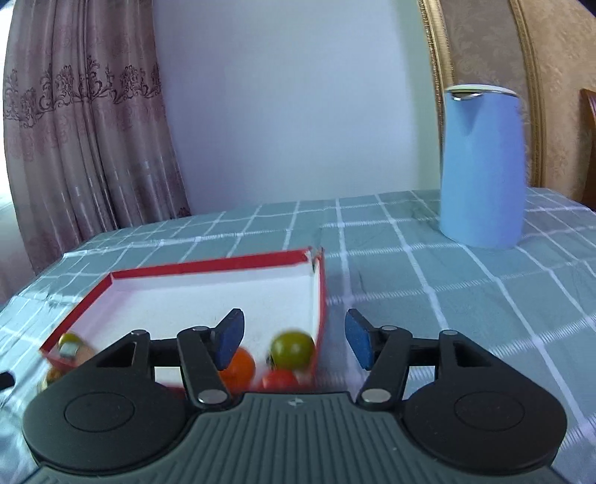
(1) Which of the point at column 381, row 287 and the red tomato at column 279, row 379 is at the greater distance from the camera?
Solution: point at column 381, row 287
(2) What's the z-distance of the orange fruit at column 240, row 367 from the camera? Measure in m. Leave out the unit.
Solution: 0.191
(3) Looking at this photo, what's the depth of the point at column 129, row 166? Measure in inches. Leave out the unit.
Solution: 42.4
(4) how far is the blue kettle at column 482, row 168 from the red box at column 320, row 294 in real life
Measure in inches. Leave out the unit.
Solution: 10.9
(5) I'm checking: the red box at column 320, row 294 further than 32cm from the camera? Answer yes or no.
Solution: no
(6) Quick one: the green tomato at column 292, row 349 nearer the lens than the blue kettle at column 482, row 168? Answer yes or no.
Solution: yes
